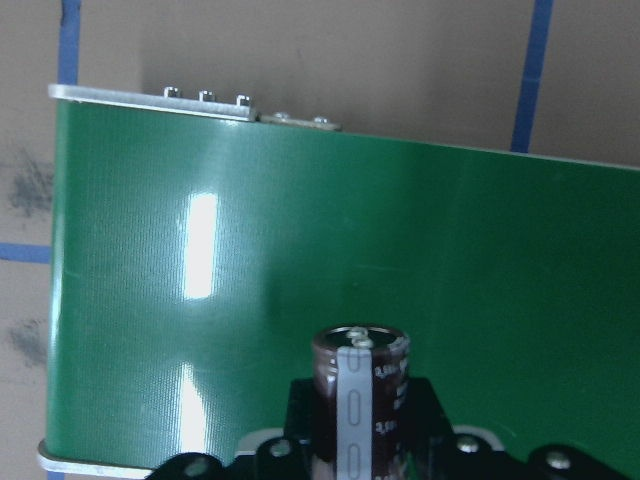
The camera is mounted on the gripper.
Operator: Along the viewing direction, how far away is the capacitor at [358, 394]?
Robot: 12.8 centimetres
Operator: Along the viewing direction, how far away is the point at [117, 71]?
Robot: 24.7 centimetres
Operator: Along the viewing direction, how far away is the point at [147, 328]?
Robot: 19.5 centimetres
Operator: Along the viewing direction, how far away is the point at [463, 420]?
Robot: 20.1 centimetres
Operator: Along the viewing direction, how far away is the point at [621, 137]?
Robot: 25.4 centimetres
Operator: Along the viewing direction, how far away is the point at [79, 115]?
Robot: 18.1 centimetres
